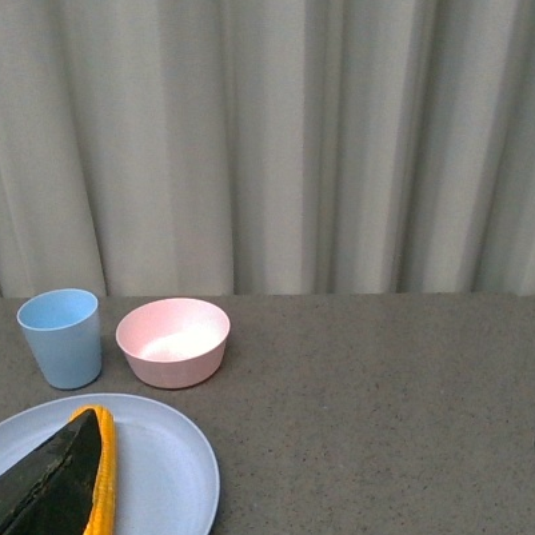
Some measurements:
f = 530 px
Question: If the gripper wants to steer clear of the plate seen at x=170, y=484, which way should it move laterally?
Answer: Right

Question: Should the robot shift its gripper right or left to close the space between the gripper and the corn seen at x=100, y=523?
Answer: Left

